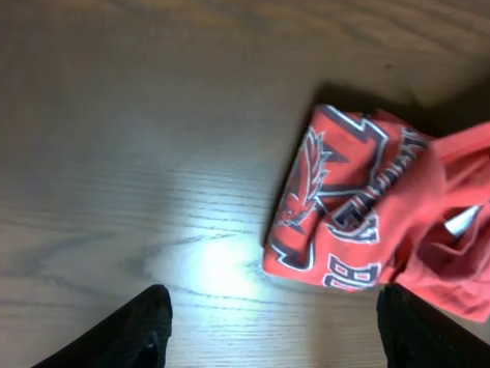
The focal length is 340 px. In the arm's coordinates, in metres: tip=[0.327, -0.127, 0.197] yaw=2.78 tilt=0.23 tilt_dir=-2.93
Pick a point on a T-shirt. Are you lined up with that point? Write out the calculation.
T-shirt: pixel (397, 219)
Going straight down, the gripper lands at: (227, 142)
Error right in the image ~ 0.123 m
Error up in the image ~ -0.048 m
Image right, in the arm's axes = (cos(yaw), sin(yaw)) = (cos(2.78), sin(2.78)) = (-0.935, 0.354)
Image up, in the arm's axes = (-sin(yaw), cos(yaw)) = (-0.354, -0.935)
Move = error right * image right + error up * image up = 0.123 * (-0.935, 0.354) + (-0.048) * (-0.354, -0.935) = (-0.098, 0.088) m
New position = tip + move = (0.327, -0.127) + (-0.098, 0.088) = (0.229, -0.039) m
Length of the move = sqrt((-0.098)**2 + 0.088**2) = 0.132 m
Lined up (within 0.02 m)? 0.132 >= 0.02, so no
